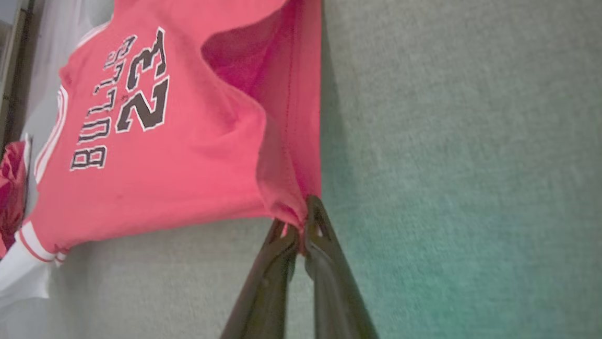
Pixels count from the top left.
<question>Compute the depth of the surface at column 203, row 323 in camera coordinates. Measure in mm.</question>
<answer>~182 millimetres</answer>
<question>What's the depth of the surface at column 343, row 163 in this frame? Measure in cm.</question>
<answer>~14.5 centimetres</answer>
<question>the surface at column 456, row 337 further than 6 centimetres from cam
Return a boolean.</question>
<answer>True</answer>
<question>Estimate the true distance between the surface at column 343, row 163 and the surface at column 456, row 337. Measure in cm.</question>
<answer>~9.9 centimetres</answer>
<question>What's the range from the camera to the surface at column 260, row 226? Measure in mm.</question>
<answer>~164 millimetres</answer>
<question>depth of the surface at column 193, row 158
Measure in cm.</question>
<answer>~16.8 centimetres</answer>
